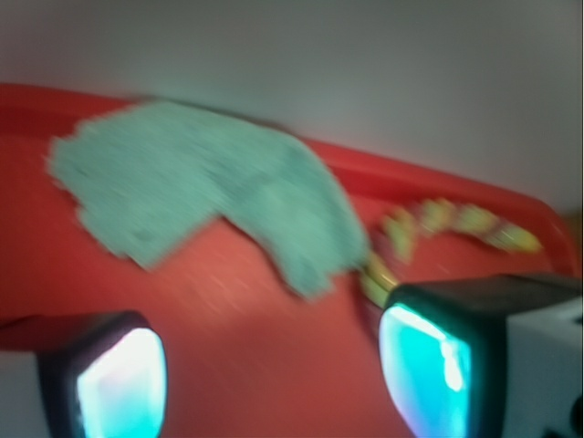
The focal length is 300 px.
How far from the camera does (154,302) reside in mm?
121

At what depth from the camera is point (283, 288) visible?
0.451 ft

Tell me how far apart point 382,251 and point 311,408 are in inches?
3.08

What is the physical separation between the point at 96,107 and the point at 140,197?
48mm

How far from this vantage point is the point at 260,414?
0.123m

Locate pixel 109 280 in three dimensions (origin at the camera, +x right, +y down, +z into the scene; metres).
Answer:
(-0.067, 0.023, 0.118)

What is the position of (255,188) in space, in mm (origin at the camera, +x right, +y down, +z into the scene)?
(-10, -16, 139)

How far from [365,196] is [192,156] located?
92 millimetres

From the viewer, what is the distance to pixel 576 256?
187 millimetres

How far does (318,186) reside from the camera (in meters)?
0.147

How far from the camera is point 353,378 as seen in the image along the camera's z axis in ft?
0.453

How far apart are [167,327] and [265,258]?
0.164ft

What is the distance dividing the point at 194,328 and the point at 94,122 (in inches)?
3.82

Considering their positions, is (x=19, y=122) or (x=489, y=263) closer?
(x=19, y=122)

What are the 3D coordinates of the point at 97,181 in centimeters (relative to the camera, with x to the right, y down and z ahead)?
(-7.4, -1.7, 12.1)

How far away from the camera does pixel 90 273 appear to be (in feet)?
0.381

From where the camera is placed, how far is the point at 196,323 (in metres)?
0.123

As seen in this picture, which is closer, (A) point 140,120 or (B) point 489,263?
(A) point 140,120

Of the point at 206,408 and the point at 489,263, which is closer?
the point at 206,408

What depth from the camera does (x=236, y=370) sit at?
124mm

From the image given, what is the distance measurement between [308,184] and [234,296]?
0.063 metres
